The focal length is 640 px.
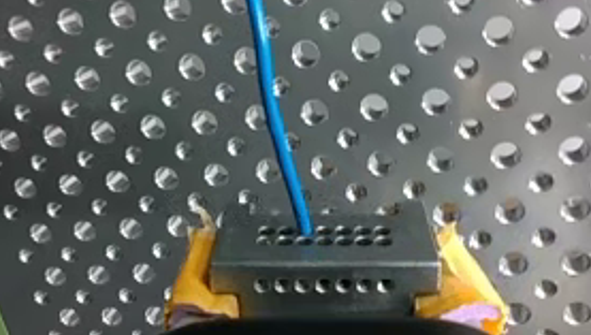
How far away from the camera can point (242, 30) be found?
0.209 metres

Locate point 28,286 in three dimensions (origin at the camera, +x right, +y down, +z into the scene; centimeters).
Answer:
(-11.2, 5.0, 27.5)

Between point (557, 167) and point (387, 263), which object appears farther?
point (557, 167)

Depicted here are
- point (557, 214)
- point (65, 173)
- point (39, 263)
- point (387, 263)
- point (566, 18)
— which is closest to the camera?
point (387, 263)

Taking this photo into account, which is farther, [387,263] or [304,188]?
[304,188]

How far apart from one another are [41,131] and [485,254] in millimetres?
167

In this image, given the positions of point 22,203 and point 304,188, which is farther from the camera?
point 22,203

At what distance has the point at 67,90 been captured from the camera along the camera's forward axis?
0.233 m

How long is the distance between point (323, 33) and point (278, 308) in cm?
11.3

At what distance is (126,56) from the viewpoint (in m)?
0.222

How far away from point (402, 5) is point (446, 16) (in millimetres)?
14

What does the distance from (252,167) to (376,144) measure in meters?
0.045

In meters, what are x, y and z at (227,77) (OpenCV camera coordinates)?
(-0.023, -0.030, 0.217)

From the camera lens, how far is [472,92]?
19.9 centimetres

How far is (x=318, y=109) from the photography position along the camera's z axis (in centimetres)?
21.7

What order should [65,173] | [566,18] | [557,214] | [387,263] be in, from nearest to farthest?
[387,263] → [566,18] → [557,214] → [65,173]

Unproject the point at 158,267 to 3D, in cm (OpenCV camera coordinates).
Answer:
(-5.4, 3.9, 25.5)

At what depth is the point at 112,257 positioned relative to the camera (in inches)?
10.20

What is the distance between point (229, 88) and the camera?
8.72 inches

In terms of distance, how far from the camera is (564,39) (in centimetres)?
18.7

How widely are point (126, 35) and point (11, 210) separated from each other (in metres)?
0.094

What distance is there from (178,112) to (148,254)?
0.205 ft

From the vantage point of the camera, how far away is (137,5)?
8.44 inches
